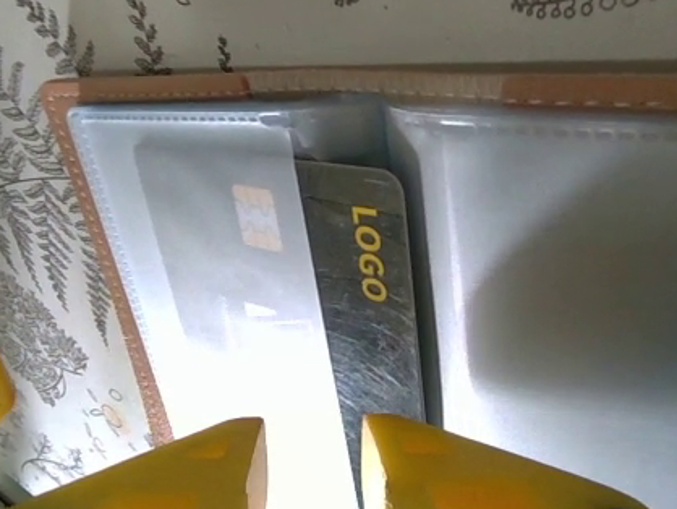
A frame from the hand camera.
(1) Quick one: depth of the thin credit card at pixel (x=355, y=213)?
Solution: approx. 0.091m
(2) how to center the jaws on the thin credit card at pixel (x=355, y=213)? left or right, up or down, how much
Solution: right: 0.006m, then up: 0.032m
